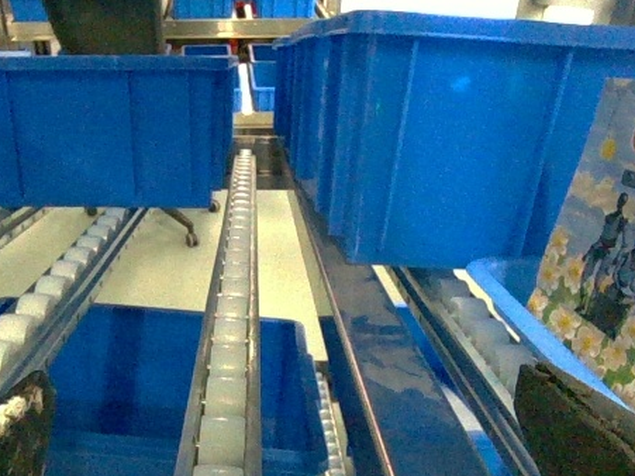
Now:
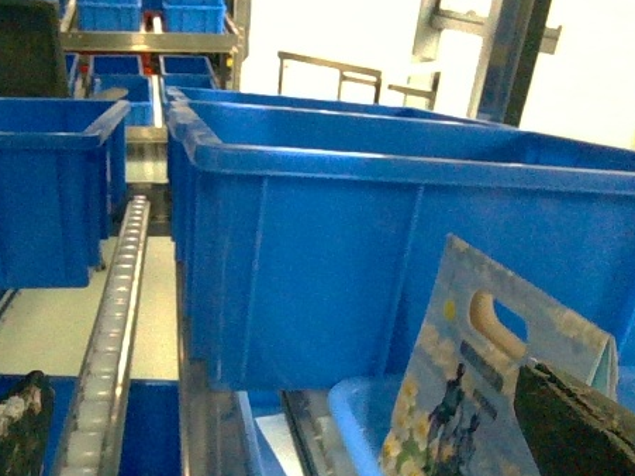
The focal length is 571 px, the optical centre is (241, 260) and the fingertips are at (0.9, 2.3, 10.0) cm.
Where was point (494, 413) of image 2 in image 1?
out of view
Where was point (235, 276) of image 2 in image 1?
[380, 144]
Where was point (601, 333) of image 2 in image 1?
out of view
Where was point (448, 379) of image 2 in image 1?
[606, 214]
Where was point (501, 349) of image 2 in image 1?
out of view
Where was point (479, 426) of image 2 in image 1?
out of view
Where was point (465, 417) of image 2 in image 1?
[628, 241]
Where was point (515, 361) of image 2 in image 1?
out of view
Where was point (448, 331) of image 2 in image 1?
[606, 170]
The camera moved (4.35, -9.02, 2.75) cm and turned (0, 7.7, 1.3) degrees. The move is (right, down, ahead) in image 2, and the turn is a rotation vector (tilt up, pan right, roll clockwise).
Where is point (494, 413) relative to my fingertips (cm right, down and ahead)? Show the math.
In image 1: out of view, so can't triangulate
Depth ≈ 25.4 cm
Right of the camera ≈ 11.4 cm
Down from the camera ≈ 6.9 cm
Offset = (right, down, depth) - fingertips = (11.4, 6.9, 25.4) - (0.9, 2.3, 10.0) = (10.5, 4.6, 15.4) cm
Between the fingers? no
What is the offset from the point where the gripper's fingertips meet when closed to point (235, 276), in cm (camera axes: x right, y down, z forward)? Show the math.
In image 1: (380, 144)
Lens distortion: small
With the camera's turn undone = (380, 144) rotated by (0, -7.7, -1.3) degrees = (298, 144)
Shift in y = 144 - 276 = -132 px
Pixels from centre = 144 - 260 = -116 px
Depth = (focal length × move down - pixels from centre × move ahead) / shift = (571 × (-9.02) - (-116) × 2.75) / (-132) = (-5150.42 - (-319)) / (-132) = -4831.42 / (-132) = 36.6 cm
Right of the camera = (x - centre x) × depth / focal length = (235 - 241) × 36.6 / 571 = -0.4 cm
Down from the camera = (y - centre y) × depth / focal length = (276 - 260) × 36.6 / 571 = 1.0 cm
Offset = (right, down, depth) - fingertips = (-0.4, 1.0, 36.6) - (0.9, 2.3, 10.0) = (-1.3, -1.3, 26.6) cm
Between the fingers? no
